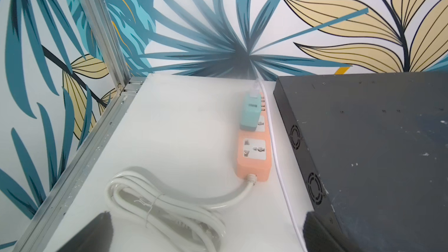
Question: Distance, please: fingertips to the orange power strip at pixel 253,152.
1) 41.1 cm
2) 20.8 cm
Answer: 2

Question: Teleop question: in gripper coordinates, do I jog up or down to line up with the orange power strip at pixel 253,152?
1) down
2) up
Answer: 1

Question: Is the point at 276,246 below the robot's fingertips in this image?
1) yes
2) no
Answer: 1

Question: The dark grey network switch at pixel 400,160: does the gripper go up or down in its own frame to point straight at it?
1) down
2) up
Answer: 1

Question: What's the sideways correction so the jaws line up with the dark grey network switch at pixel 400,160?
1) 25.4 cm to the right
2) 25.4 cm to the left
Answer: 1

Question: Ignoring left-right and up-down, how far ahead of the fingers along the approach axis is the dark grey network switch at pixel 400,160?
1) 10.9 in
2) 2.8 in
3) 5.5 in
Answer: 3

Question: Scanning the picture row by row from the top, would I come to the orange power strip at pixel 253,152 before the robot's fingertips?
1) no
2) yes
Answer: 2

